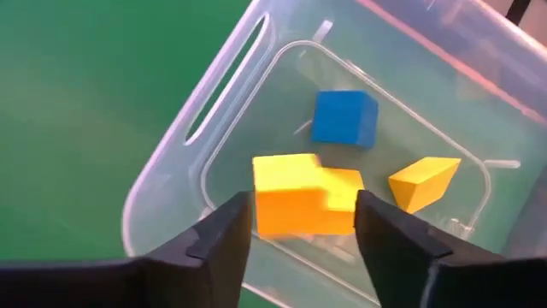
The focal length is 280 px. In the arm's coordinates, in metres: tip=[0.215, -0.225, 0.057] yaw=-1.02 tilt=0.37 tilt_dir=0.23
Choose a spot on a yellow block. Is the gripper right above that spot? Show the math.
Yellow block: at (294, 201)
Where the gripper would land: (297, 196)
Error right in the picture ≈ -0.001 m
Error up in the picture ≈ -0.003 m
Picture right, in the arm's axes = (cos(yaw), sin(yaw)) = (cos(-1.02), sin(-1.02)) = (0.523, -0.852)
Picture up, in the arm's axes = (-sin(yaw), cos(yaw)) = (0.852, 0.523)
Move = error right · picture right + error up · picture up = -0.001 · (0.523, -0.852) + (-0.003) · (0.852, 0.523) = (-0.003, -0.001) m
Goal = tip + move = (0.215, -0.225) + (-0.003, -0.001) = (0.212, -0.226) m
Length of the move = √((-0.003)² + (-0.001)²) = 0.003 m
Lined up (within 0.02 m)? 0.003 < 0.02, so yes
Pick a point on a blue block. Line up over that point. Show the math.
Blue block: at (344, 117)
Where the gripper would land: (297, 196)
Error right in the picture ≈ 0.033 m
Error up in the picture ≈ 0.040 m
Picture right, in the arm's axes = (cos(yaw), sin(yaw)) = (cos(-1.02), sin(-1.02)) = (0.523, -0.852)
Picture up, in the arm's axes = (-sin(yaw), cos(yaw)) = (0.852, 0.523)
Move = error right · picture right + error up · picture up = 0.033 · (0.523, -0.852) + 0.040 · (0.852, 0.523) = (0.051, -0.007) m
Goal = tip + move = (0.215, -0.225) + (0.051, -0.007) = (0.266, -0.232) m
Length of the move = √(0.051² + (-0.007)²) = 0.051 m
Lined up before moving (within 0.02 m)? 0.051 ≥ 0.02, so no
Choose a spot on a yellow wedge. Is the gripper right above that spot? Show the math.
Yellow wedge: at (424, 181)
Where the gripper would land: (297, 196)
Error right in the picture ≈ 0.081 m
Error up in the picture ≈ 0.003 m
Picture right, in the arm's axes = (cos(yaw), sin(yaw)) = (cos(-1.02), sin(-1.02)) = (0.523, -0.852)
Picture up, in the arm's axes = (-sin(yaw), cos(yaw)) = (0.852, 0.523)
Move = error right · picture right + error up · picture up = 0.081 · (0.523, -0.852) + 0.003 · (0.852, 0.523) = (0.045, -0.067) m
Goal = tip + move = (0.215, -0.225) + (0.045, -0.067) = (0.260, -0.292) m
Length of the move = √(0.045² + (-0.067)²) = 0.081 m
Lined up (within 0.02 m)? 0.081 ≥ 0.02, so no
